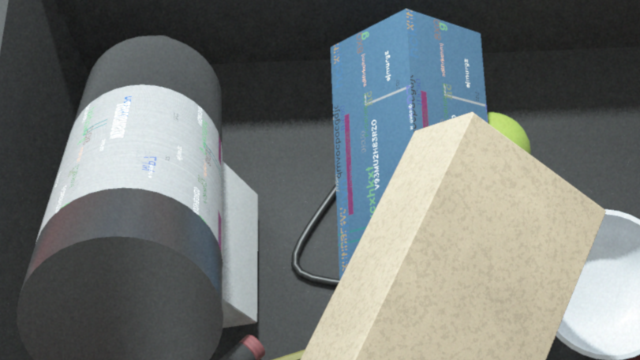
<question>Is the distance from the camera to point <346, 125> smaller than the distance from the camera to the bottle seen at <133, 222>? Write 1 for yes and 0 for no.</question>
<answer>0</answer>
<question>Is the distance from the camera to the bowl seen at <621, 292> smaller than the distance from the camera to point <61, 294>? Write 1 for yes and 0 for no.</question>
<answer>0</answer>
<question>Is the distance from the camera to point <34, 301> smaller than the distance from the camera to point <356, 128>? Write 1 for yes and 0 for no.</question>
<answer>1</answer>
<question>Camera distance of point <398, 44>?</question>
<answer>From the lens, point <398, 44> is about 58.6 cm away.</answer>
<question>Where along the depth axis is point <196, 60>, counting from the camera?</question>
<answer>Point <196, 60> lies at roughly 57.4 cm from the camera.</answer>
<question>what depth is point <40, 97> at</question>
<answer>The camera sees point <40, 97> at a depth of 62.9 cm.</answer>
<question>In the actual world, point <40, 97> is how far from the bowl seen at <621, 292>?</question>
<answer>Point <40, 97> and the bowl seen at <621, 292> sit about 41.7 cm from each other.</answer>
